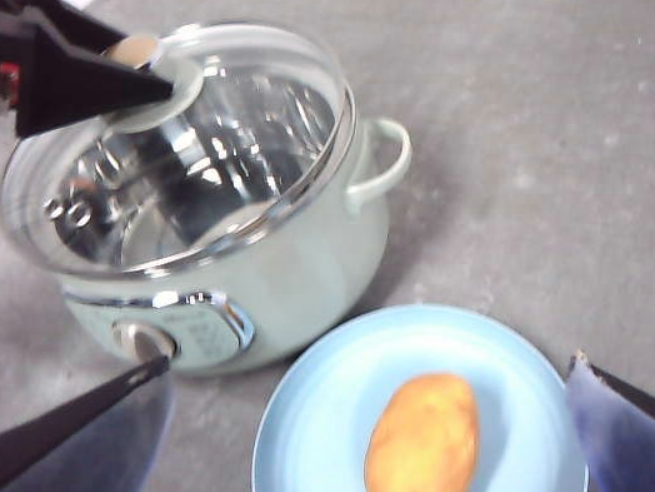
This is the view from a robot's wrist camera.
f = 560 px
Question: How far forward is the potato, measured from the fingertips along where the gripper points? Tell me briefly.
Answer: Something like 13.2 cm.

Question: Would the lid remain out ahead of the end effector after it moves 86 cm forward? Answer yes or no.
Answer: no

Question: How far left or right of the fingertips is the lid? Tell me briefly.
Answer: Around 11.1 cm left.

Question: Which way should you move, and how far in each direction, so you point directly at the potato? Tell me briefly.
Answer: Move 2.8 cm right and 13.2 cm down.

